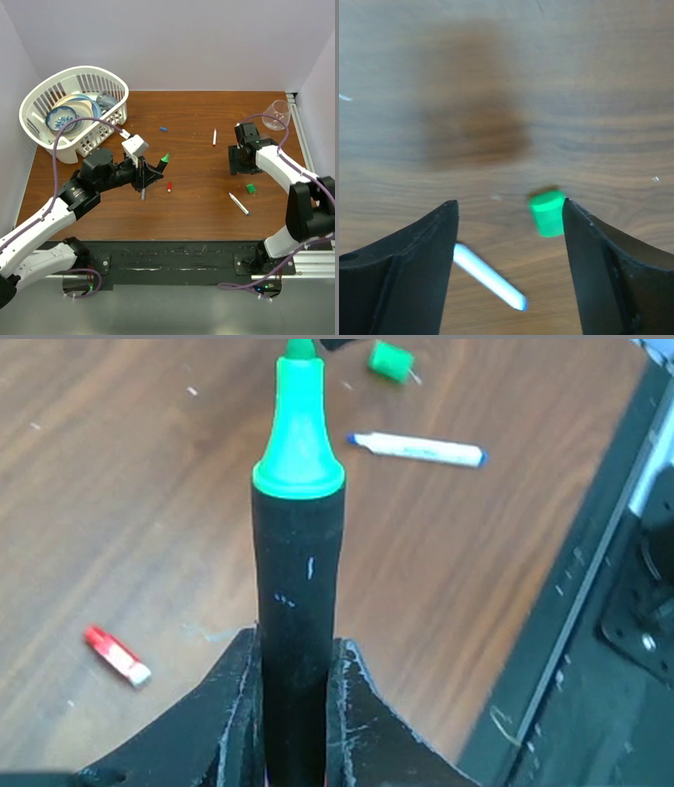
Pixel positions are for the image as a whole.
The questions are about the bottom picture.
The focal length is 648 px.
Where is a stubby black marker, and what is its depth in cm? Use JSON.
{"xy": [295, 586], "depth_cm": 11.3}
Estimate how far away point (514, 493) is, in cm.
50.5
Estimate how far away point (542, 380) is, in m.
0.574
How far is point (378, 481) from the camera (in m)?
0.469
